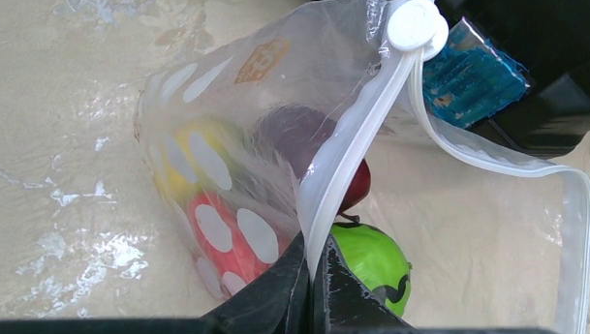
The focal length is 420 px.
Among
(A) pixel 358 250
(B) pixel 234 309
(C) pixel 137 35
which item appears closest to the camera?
(B) pixel 234 309

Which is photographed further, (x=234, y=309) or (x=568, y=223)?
(x=568, y=223)

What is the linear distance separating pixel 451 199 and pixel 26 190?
0.36 m

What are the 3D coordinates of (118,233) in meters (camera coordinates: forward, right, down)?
(0.335, -0.134, 0.052)

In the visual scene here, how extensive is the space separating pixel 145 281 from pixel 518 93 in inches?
11.99

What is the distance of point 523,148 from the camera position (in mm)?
297

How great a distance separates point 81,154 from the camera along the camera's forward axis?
13.48 inches

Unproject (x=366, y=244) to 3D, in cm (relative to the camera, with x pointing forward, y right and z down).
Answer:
(25.0, 4.4, 4.7)

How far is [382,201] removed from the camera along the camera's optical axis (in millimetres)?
382

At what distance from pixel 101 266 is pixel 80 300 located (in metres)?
0.03

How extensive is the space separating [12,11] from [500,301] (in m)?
0.49

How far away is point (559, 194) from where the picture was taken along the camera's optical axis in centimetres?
42.5

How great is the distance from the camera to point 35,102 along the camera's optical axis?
0.34 m

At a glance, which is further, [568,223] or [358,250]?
[568,223]

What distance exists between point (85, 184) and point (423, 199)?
0.29m

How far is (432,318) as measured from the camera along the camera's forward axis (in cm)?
36.9

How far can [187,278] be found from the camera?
1.107 feet

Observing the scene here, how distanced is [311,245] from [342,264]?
0.01m

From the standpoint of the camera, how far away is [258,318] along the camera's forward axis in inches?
2.94

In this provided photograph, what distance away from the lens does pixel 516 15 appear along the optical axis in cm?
24.9

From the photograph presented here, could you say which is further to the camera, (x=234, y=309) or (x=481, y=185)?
(x=481, y=185)

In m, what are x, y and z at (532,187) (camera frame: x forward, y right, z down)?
(0.419, 0.252, 0.022)

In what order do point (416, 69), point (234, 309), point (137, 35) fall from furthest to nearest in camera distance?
point (137, 35)
point (416, 69)
point (234, 309)
